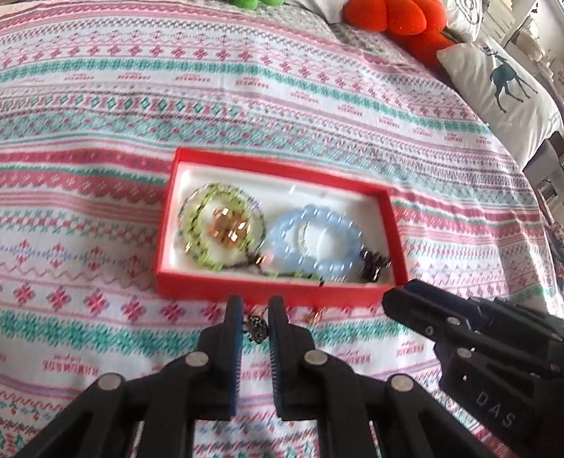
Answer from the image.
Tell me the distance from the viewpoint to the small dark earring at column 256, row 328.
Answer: 12.1 centimetres
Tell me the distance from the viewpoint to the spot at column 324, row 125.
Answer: 33.0 centimetres
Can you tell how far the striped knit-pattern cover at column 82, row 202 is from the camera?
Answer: 18.0 centimetres
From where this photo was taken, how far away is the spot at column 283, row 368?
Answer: 7.3 centimetres
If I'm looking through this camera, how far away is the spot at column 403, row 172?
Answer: 34.2 centimetres
